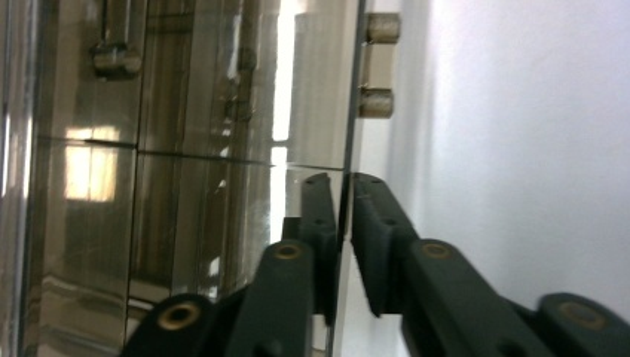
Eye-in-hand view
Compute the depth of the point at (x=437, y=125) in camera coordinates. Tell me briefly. Maybe 145 mm.
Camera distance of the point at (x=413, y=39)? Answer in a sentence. The camera is 149 mm from the point at (x=413, y=39).
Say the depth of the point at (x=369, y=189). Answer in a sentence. The camera is 97 mm from the point at (x=369, y=189).
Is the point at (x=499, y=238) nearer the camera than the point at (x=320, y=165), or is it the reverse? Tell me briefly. The point at (x=499, y=238), by the look of it.
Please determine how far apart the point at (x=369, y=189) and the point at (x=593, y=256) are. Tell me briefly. Approximately 102 mm.
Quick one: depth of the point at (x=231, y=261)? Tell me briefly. Roughly 173 mm.
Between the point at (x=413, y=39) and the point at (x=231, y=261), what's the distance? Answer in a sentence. That's roughly 144 mm.
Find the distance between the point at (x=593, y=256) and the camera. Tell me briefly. 126 mm or so.
